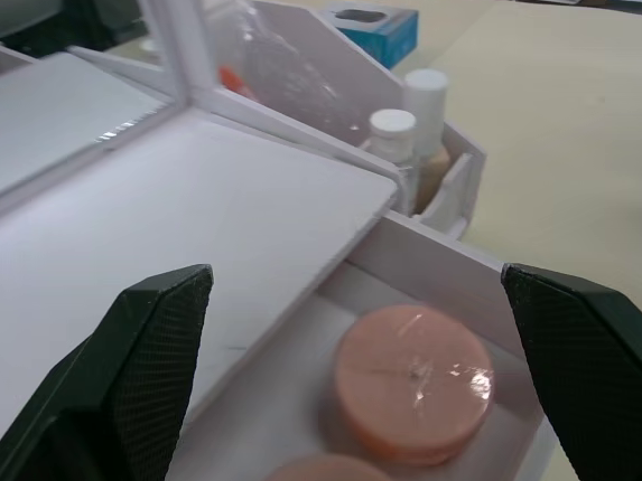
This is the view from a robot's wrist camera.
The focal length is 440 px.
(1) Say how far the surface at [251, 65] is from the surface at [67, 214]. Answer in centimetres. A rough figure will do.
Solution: 17 cm
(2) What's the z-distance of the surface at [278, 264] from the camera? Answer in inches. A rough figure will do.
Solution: 6 in
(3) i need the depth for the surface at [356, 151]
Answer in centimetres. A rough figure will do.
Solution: 19 cm
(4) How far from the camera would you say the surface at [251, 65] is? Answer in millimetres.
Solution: 296 mm
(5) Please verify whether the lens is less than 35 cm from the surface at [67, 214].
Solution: Yes
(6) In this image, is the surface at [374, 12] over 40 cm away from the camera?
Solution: Yes
